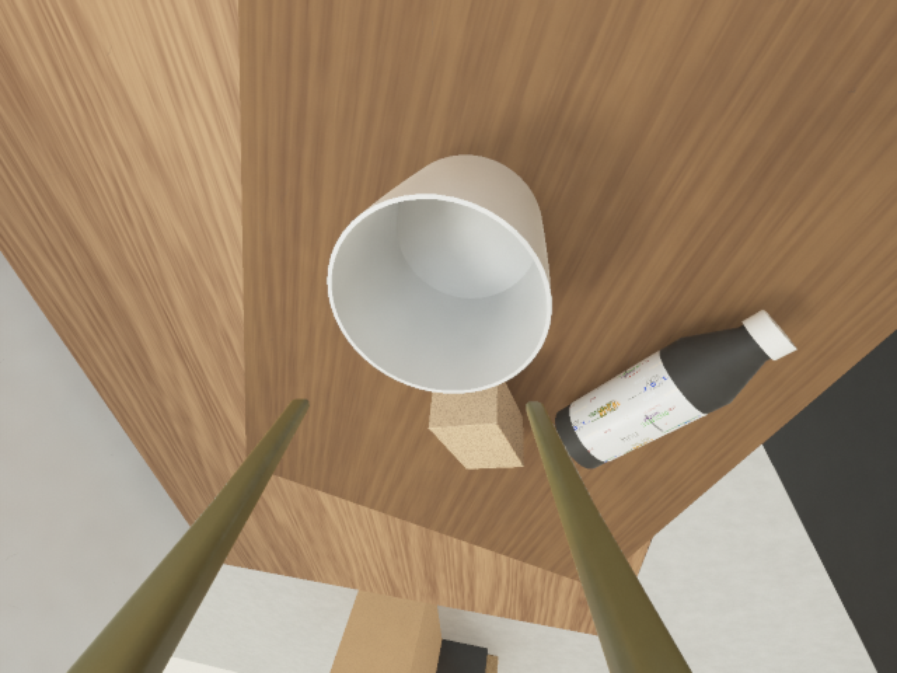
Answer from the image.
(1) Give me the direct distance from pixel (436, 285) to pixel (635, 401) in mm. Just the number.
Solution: 164
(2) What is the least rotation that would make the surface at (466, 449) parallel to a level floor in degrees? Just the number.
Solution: 20
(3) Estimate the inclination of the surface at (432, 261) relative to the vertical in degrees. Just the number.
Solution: 90
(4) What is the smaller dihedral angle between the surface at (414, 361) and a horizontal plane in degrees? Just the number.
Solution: 87
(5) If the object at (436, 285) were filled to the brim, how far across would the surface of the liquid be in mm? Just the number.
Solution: 111
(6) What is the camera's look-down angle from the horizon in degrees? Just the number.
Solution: 53
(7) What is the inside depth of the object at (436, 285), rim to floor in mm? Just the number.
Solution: 97
